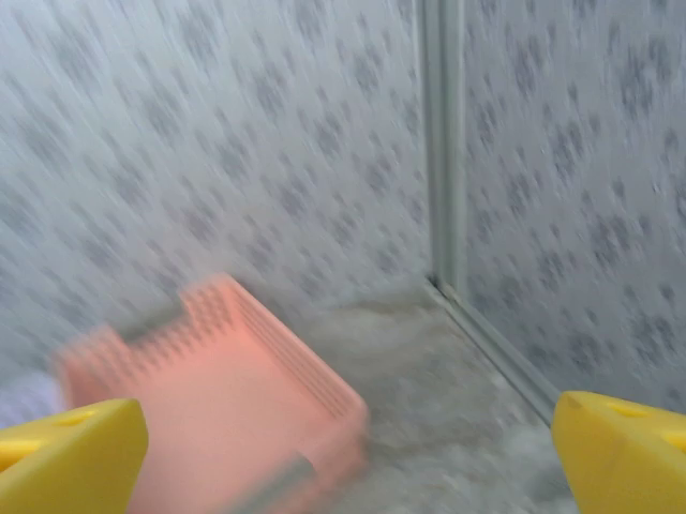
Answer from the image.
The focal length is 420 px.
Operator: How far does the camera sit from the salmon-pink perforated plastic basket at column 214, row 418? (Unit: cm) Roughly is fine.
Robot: 45 centimeters
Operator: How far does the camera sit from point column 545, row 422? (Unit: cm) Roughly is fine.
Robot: 39 centimeters
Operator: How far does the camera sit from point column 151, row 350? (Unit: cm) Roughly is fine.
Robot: 51 centimeters
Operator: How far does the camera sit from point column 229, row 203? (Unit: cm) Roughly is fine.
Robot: 50 centimeters
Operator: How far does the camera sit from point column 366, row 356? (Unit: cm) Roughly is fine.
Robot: 50 centimeters
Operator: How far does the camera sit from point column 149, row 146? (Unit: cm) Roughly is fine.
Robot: 45 centimeters
